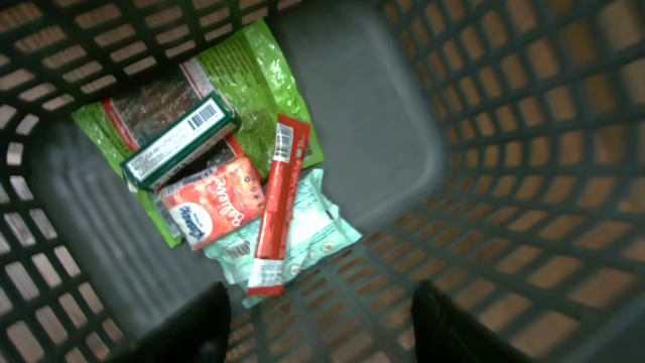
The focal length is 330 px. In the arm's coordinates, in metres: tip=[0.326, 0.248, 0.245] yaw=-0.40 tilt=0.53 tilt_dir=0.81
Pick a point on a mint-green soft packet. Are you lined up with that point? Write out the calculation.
Mint-green soft packet: pixel (316, 237)
Going straight down, the gripper lands at: (277, 229)
Offset right in the image ≈ 0.036 m
Offset up in the image ≈ -0.009 m
Image right, in the arm's axes = (cos(yaw), sin(yaw)) = (cos(-0.40), sin(-0.40)) = (0.921, -0.389)
Image up, in the arm's axes = (-sin(yaw), cos(yaw)) = (0.389, 0.921)
Move = offset right × image right + offset up × image up = 0.036 × (0.921, -0.389) + (-0.009) × (0.389, 0.921) = (0.030, -0.022) m
Goal = tip + move = (0.326, 0.248) + (0.030, -0.022) = (0.356, 0.226) m
Length of the move = √(0.030² + (-0.022)²) = 0.037 m
Lined up (within 0.02 m)? 0.037 ≥ 0.02, so no
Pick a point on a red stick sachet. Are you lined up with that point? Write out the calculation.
Red stick sachet: pixel (274, 207)
Going straight down, the gripper lands at: (277, 229)
Offset right in the image ≈ -0.003 m
Offset up in the image ≈ 0.019 m
Image right, in the arm's axes = (cos(yaw), sin(yaw)) = (cos(-0.40), sin(-0.40)) = (0.921, -0.389)
Image up, in the arm's axes = (-sin(yaw), cos(yaw)) = (0.389, 0.921)
Move = offset right × image right + offset up × image up = -0.003 × (0.921, -0.389) + 0.019 × (0.389, 0.921) = (0.005, 0.019) m
Goal = tip + move = (0.326, 0.248) + (0.005, 0.019) = (0.331, 0.267) m
Length of the move = √(0.005² + 0.019²) = 0.01965 m
Lined up (within 0.02 m)? 0.01965 < 0.02, so yes
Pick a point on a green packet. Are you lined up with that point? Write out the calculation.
Green packet: pixel (262, 76)
Going straight down, the gripper lands at: (277, 229)
Offset right in the image ≈ -0.015 m
Offset up in the image ≈ 0.137 m
Image right, in the arm's axes = (cos(yaw), sin(yaw)) = (cos(-0.40), sin(-0.40)) = (0.921, -0.389)
Image up, in the arm's axes = (-sin(yaw), cos(yaw)) = (0.389, 0.921)
Move = offset right × image right + offset up × image up = -0.015 × (0.921, -0.389) + 0.137 × (0.389, 0.921) = (0.039, 0.132) m
Goal = tip + move = (0.326, 0.248) + (0.039, 0.132) = (0.365, 0.380) m
Length of the move = √(0.039² + 0.132²) = 0.138 m
Lined up (within 0.02 m)? 0.138 ≥ 0.02, so no
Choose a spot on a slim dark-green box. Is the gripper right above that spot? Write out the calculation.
Slim dark-green box: pixel (180, 141)
Going straight down, the gripper lands at: (277, 229)
Offset right in the image ≈ -0.076 m
Offset up in the image ≈ 0.069 m
Image right, in the arm's axes = (cos(yaw), sin(yaw)) = (cos(-0.40), sin(-0.40)) = (0.921, -0.389)
Image up, in the arm's axes = (-sin(yaw), cos(yaw)) = (0.389, 0.921)
Move = offset right × image right + offset up × image up = -0.076 × (0.921, -0.389) + 0.069 × (0.389, 0.921) = (-0.043, 0.093) m
Goal = tip + move = (0.326, 0.248) + (-0.043, 0.093) = (0.283, 0.341) m
Length of the move = √((-0.043)² + 0.093²) = 0.102 m
Lined up (within 0.02 m)? 0.102 ≥ 0.02, so no
